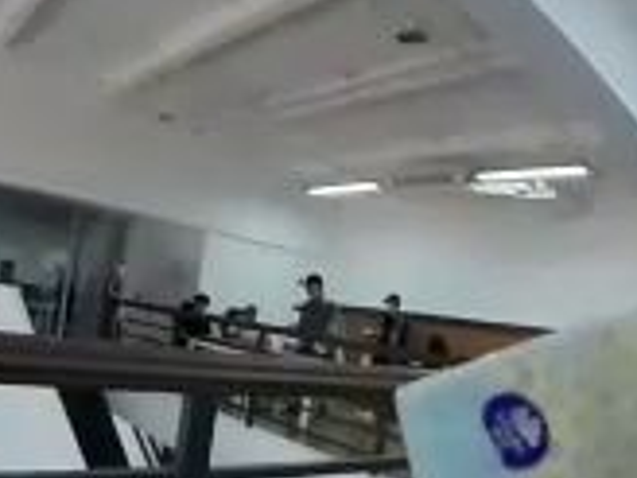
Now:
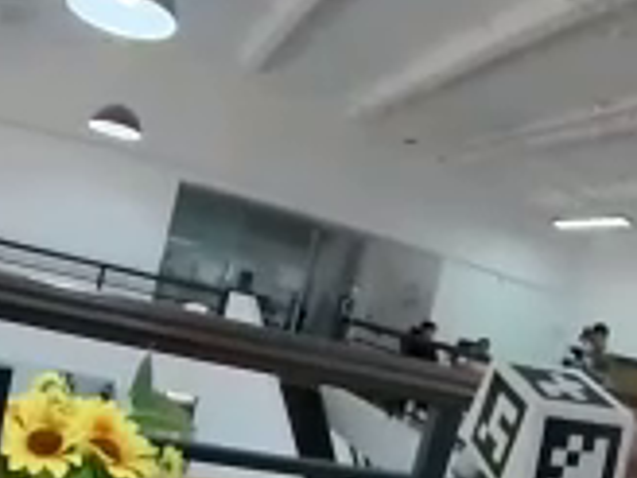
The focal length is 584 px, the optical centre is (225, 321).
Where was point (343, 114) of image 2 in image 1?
[97, 91]
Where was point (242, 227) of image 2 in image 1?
[0, 212]
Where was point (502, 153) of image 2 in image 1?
[257, 125]
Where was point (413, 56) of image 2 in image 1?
[165, 30]
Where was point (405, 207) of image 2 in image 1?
[164, 183]
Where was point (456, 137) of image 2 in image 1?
[211, 112]
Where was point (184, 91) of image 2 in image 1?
out of view
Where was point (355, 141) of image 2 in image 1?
[110, 119]
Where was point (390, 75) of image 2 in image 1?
[143, 50]
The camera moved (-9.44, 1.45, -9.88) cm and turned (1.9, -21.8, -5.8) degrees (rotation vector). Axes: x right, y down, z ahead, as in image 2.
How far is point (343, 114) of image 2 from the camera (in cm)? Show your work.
In image 1: (97, 91)
Lens distortion: too large to triangulate
Depth ≈ 585.1 cm
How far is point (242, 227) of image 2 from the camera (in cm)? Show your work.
In image 1: (0, 212)
Lens distortion: too large to triangulate
Depth ≈ 612.3 cm
